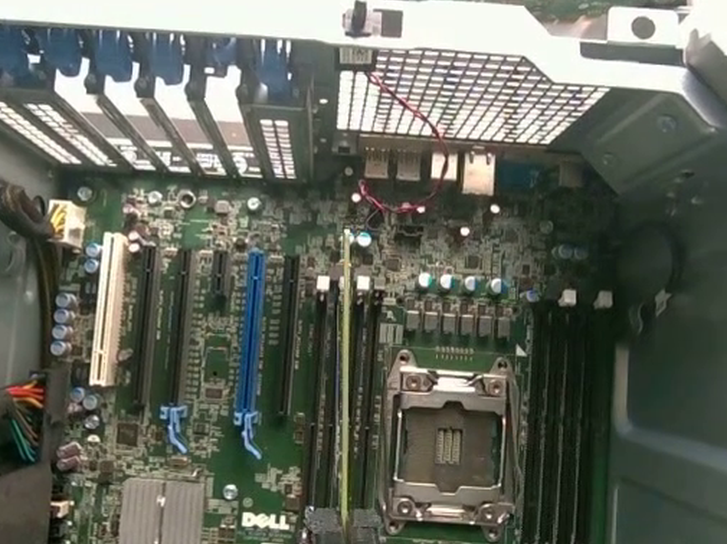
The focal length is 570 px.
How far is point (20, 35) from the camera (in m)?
0.214
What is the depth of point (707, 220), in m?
0.253
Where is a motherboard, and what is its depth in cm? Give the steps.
Pixel: (285, 351)
Edges: (71, 402), (610, 384)
Size in the image = √((610 - 71)² + (402 - 384)²) = 539 px
Physical size ≈ 30.6 cm
Depth = focal length · physical size / size in the image = 570 · 30.6 / 539 = 32.4 cm
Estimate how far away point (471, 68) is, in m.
0.222
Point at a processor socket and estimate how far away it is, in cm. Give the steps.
Pixel: (449, 462)
Edges: (444, 522), (456, 371)
Size in the image = √((456 - 444)² + (522 - 371)²) = 151 px
Physical size ≈ 8.4 cm
Depth = focal length · physical size / size in the image = 570 · 8.4 / 151 = 31.7 cm
